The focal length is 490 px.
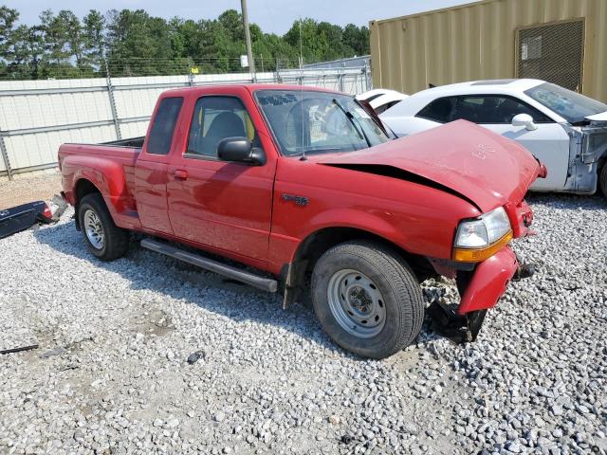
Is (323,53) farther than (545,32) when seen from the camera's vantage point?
Yes

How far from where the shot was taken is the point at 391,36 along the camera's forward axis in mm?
11234

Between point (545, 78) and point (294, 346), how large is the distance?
921cm

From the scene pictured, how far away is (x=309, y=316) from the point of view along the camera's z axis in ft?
13.6

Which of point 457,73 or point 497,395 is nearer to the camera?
point 497,395

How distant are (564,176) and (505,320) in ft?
11.4

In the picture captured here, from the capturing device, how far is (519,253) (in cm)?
498

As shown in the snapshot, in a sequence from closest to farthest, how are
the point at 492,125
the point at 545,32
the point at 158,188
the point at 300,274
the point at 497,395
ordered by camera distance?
the point at 497,395
the point at 300,274
the point at 158,188
the point at 492,125
the point at 545,32

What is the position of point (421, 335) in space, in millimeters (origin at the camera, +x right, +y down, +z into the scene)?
(868, 791, 3623)

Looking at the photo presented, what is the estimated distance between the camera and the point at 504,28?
9.99m

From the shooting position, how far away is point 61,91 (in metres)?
13.7

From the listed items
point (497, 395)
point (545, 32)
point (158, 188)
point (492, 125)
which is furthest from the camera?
point (545, 32)

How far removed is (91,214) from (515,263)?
4.75 m

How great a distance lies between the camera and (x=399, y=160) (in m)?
3.24

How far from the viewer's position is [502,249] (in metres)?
3.21

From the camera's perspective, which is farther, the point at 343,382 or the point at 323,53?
the point at 323,53

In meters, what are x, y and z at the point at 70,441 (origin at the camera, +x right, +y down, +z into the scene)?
(-1.38, 1.26, 2.91)

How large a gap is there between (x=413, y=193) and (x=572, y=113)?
15.2 feet

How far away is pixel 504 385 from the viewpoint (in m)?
3.01

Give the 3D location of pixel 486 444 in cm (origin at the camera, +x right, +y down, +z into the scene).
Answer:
(97, 116, 263)

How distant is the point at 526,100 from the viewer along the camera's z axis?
21.5 ft

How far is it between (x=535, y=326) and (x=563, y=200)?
12.7ft

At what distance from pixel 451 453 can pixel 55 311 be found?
3.79 metres
